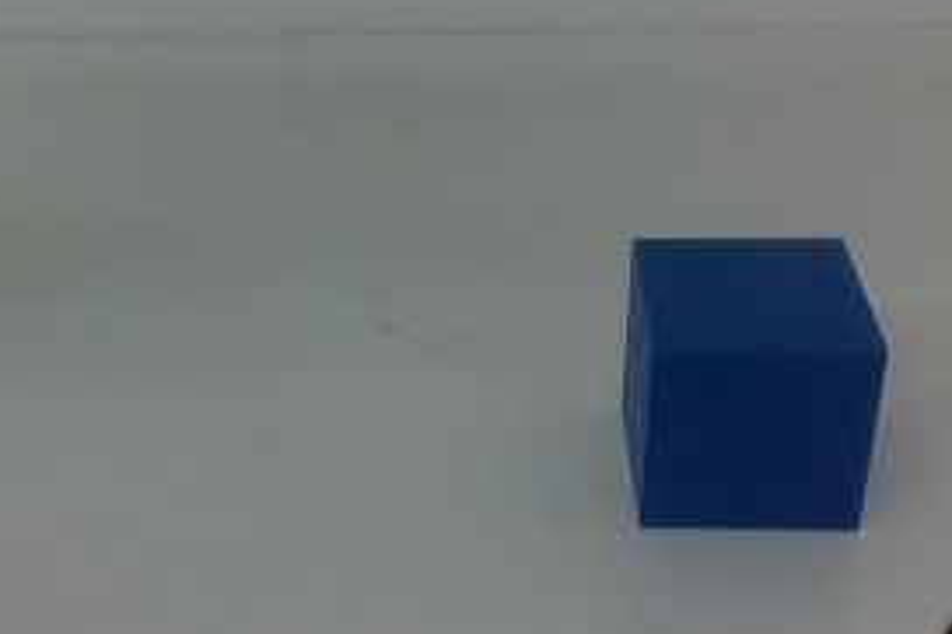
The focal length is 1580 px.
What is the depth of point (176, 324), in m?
0.457
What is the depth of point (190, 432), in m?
0.414
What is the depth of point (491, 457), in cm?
40.3
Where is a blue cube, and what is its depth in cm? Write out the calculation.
Pixel: (757, 341)
Edge pixels: (756, 239), (756, 527)
Size in the image = 527 − 239 = 288 px
Real size ≈ 6.9 cm
Distance = focal length × real size ÷ size in the image = 1580 × 6.9 ÷ 288 = 37.9 cm
